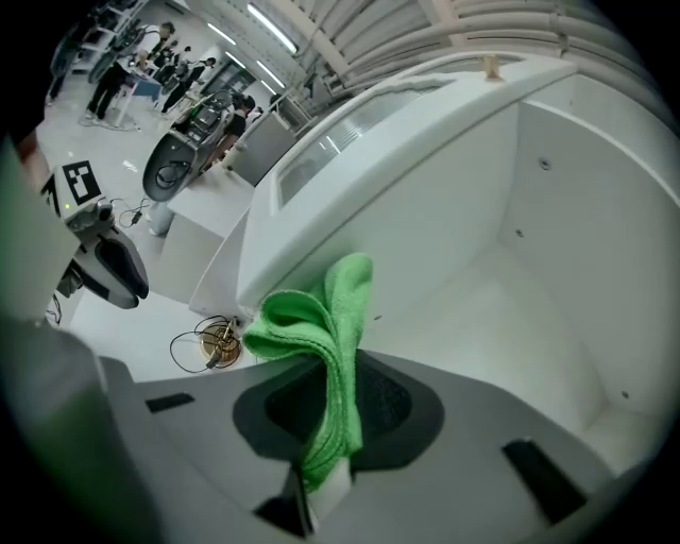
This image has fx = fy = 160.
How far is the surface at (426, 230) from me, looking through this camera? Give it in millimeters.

The surface at (426, 230) sits about 140 mm away.

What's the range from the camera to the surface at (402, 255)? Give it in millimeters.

155 mm, roughly.

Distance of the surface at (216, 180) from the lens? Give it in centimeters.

107.8 cm from the camera.

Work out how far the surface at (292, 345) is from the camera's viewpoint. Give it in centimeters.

It's 9.6 cm away.

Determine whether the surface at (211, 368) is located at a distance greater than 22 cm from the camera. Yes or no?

yes

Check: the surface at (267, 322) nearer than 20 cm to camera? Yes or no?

yes

